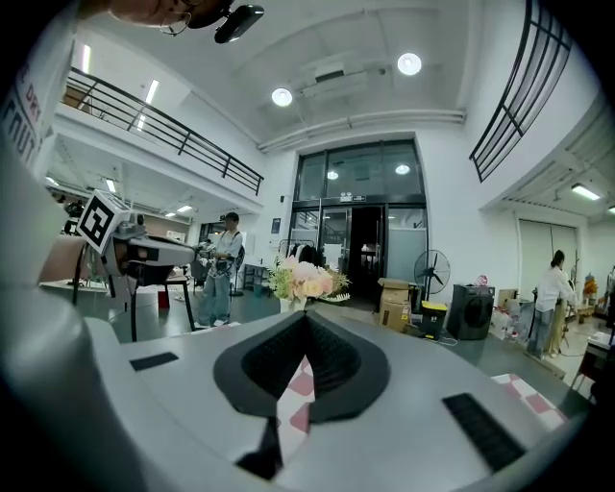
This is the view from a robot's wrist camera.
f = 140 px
Q1. what is distance between the spot at pixel (237, 203) and the spot at pixel (237, 123)
(1) 0.68 meters
(2) 2.28 meters
(3) 1.24 meters
A1. 2

Q2. distance camera the spot at pixel (237, 123)
(1) 3.12 meters
(2) 4.88 meters
A2. 1

Q3. So how far away from us is the spot at pixel (237, 203) in this picture?
(1) 11.34 meters
(2) 3.53 meters
(3) 6.33 meters
(4) 20.30 meters
A3. 2

Q4. How far is the spot at pixel (264, 159) from where the picture was taken?
(1) 29.53 meters
(2) 15.64 meters
(3) 4.38 meters
(4) 8.28 meters
A4. 3

Q5. Give me the depth of the spot at pixel (389, 145).
(1) 2.03 meters
(2) 3.19 meters
(3) 4.99 meters
A5. 2

Q6. Depth of the spot at pixel (344, 212) from the viewer?
(1) 3.49 meters
(2) 1.84 meters
A6. 1

Q7. Can you tell how far the spot at pixel (392, 193) is from the camera?
(1) 3.03 meters
(2) 6.35 meters
A7. 1

Q8. Next, the distance between the spot at pixel (264, 159) and the spot at pixel (389, 145).
(1) 1.45 meters
(2) 6.20 meters
(3) 3.82 meters
(4) 2.35 meters
A8. 3

